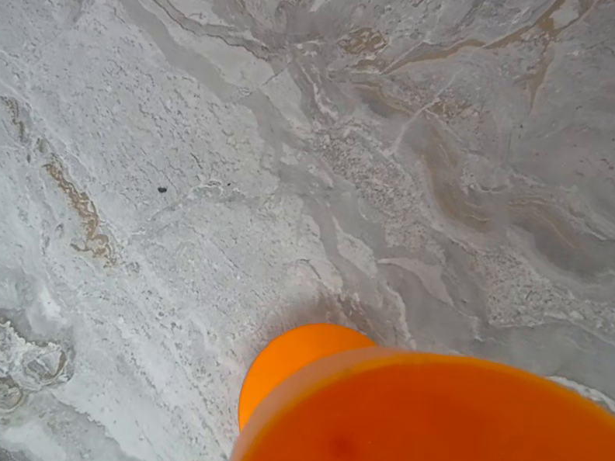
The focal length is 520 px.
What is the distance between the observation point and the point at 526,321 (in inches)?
10.36

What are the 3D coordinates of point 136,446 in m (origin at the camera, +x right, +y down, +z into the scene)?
(-0.083, 0.097, 0.240)

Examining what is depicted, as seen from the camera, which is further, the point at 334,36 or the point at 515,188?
the point at 334,36

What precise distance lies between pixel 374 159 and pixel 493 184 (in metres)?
0.059

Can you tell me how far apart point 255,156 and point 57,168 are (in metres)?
0.112

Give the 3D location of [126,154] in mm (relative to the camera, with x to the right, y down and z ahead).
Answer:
(-103, -40, 278)

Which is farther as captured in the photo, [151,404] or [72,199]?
[72,199]

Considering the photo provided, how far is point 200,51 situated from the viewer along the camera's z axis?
296mm

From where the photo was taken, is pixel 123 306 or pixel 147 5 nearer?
pixel 123 306

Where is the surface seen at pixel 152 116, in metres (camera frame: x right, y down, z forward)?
(-0.090, -0.061, 0.285)

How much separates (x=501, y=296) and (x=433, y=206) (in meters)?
0.050

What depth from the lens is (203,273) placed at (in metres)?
0.262

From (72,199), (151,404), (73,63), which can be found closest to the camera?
(151,404)

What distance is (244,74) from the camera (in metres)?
0.293

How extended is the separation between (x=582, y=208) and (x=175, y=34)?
23.2cm

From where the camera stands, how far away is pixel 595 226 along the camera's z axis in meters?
0.276

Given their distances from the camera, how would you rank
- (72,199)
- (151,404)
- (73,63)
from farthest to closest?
(73,63), (72,199), (151,404)

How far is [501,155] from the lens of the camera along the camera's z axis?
28.4 cm

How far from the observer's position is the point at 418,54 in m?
0.299

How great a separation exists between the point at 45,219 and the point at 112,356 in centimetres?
8.2

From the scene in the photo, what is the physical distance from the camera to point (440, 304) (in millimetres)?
263

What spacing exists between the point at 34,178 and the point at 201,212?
0.099m

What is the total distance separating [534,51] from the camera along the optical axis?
30.1 centimetres
